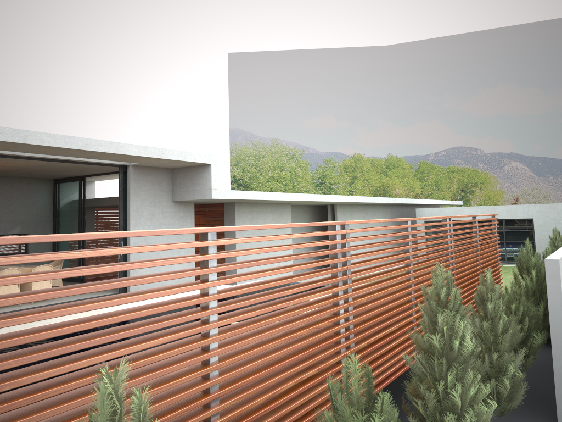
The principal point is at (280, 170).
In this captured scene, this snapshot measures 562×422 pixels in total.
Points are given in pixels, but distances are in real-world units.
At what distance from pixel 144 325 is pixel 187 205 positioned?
11.6 meters

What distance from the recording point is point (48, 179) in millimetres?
15687

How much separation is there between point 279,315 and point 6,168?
11467 millimetres

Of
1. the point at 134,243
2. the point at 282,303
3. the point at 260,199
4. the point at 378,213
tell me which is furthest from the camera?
the point at 378,213

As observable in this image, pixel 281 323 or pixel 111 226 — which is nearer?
pixel 281 323

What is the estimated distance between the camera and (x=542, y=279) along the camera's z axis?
28.4 feet

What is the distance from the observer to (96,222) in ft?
57.5

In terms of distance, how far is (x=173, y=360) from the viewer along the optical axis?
286 cm

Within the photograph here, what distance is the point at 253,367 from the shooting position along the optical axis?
3.34m

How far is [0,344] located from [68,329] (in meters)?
0.30

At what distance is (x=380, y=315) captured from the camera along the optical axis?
17.2ft

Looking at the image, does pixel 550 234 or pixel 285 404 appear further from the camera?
pixel 550 234

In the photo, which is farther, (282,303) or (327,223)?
(327,223)

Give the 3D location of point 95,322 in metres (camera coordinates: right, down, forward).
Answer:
(-0.91, 0.74, 2.37)

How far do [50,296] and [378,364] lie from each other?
376 cm

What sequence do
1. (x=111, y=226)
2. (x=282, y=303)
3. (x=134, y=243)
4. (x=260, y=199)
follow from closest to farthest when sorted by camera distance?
(x=282, y=303), (x=134, y=243), (x=260, y=199), (x=111, y=226)

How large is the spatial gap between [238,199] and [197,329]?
1100 centimetres

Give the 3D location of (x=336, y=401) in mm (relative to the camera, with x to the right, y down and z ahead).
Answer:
(348, 1446, 3030)

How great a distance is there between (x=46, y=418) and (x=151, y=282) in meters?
0.78

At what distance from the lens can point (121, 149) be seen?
10515mm

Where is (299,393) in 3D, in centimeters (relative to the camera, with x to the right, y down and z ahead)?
(14, 173, 377)

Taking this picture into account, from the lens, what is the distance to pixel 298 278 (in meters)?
3.89

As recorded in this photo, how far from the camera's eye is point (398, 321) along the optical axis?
5.69 metres
